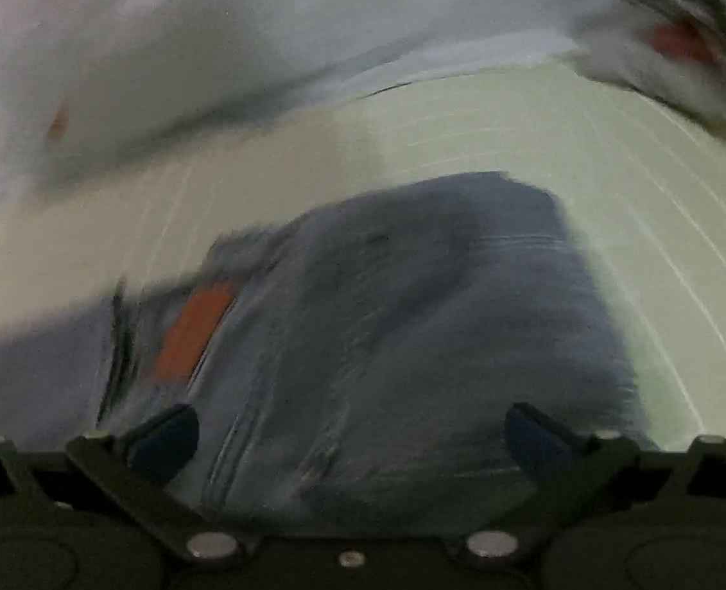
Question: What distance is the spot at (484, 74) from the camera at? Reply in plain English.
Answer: From the viewpoint of this photo, the spot at (484, 74) is 514 millimetres away.

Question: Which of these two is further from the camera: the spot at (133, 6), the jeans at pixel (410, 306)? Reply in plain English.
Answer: Comparing the spot at (133, 6) with the jeans at pixel (410, 306), the object at greater depth is the spot at (133, 6).

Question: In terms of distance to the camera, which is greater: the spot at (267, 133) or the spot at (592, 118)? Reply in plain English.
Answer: Between the spot at (267, 133) and the spot at (592, 118), the object deeper in the scene is the spot at (267, 133).

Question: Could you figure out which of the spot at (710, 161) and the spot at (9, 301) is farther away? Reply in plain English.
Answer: Seen from the camera, of the spot at (710, 161) and the spot at (9, 301) the further one is the spot at (9, 301).

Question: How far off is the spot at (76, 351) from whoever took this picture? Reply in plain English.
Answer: From where the picture was taken, the spot at (76, 351) is about 300 millimetres away.

